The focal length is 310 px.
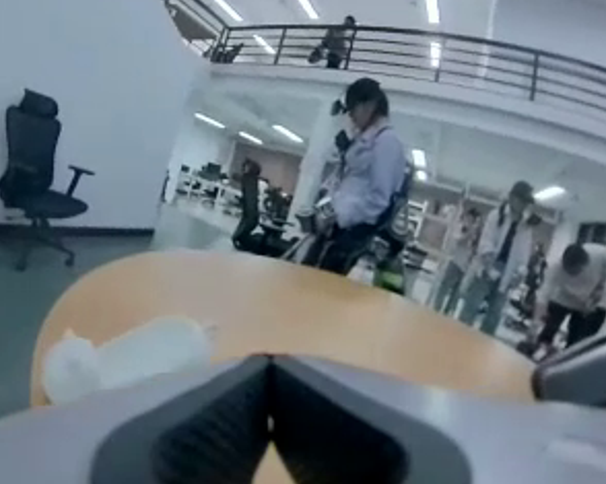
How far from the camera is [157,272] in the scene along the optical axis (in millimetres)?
577

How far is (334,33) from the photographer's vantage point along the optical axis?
392.2 cm

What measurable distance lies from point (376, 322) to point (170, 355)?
0.566 metres

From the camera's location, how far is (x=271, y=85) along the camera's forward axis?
420.5 cm

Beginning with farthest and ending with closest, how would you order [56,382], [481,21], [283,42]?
[283,42] → [481,21] → [56,382]

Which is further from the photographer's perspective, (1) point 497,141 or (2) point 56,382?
(1) point 497,141

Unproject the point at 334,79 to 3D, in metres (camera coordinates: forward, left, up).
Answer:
(3.816, -0.474, 2.149)

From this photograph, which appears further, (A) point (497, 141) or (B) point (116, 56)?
(A) point (497, 141)

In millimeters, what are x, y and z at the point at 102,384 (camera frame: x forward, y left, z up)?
(208, 155, -119)

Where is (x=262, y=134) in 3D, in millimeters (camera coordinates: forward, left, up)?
(5326, 695, 1929)

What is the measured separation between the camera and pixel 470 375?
576 mm

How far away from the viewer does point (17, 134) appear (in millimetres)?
1497

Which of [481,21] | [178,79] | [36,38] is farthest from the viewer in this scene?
[481,21]

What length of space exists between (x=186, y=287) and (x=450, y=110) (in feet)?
12.767

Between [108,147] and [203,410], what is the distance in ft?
9.823

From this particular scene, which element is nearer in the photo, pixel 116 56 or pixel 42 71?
pixel 42 71

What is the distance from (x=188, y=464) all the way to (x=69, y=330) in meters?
0.344

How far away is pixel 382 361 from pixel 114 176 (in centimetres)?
287.3

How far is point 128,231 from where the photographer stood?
2917 millimetres

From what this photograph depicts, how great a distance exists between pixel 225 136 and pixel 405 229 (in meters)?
4.758

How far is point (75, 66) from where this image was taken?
1781mm

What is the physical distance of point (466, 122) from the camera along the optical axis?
11.181 feet

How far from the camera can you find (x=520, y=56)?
3121mm
